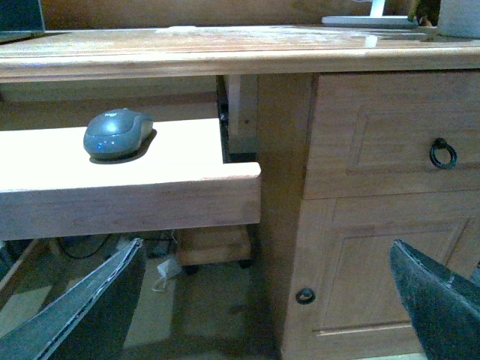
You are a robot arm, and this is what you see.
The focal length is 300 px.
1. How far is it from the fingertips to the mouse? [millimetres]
219 millimetres.
